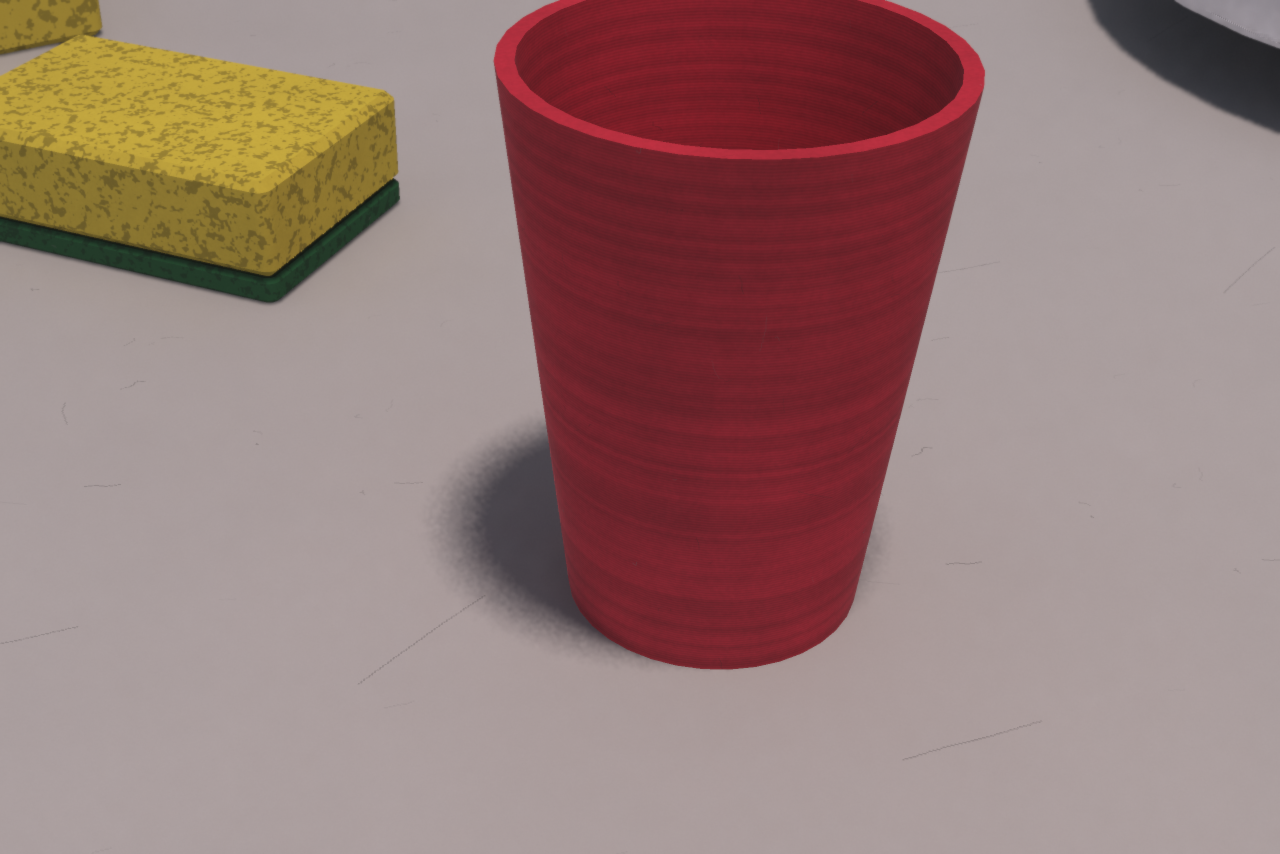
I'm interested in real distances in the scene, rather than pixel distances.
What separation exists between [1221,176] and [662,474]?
0.813 feet

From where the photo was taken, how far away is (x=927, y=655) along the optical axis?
0.973 ft

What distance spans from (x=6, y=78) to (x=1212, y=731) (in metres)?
0.30

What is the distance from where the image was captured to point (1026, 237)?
0.43 metres

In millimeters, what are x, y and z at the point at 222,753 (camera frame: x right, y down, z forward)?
(-63, 50, 274)

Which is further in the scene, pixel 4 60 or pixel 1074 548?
pixel 4 60

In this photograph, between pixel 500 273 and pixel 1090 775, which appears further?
pixel 500 273

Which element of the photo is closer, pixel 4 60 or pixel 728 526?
pixel 728 526

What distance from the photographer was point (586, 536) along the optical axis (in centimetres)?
28.8

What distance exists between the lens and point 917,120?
279 millimetres

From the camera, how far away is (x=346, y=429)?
1.150 feet

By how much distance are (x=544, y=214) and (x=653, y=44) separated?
2.02 inches

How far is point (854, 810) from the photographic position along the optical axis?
0.27 meters

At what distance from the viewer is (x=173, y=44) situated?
520 millimetres

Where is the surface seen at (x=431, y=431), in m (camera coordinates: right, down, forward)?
(-0.041, 0.001, 0.351)

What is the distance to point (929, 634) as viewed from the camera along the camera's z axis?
0.30 meters

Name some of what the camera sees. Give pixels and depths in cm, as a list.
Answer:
- cup [728, 295]: 24.6 cm

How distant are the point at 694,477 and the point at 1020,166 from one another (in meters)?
0.23
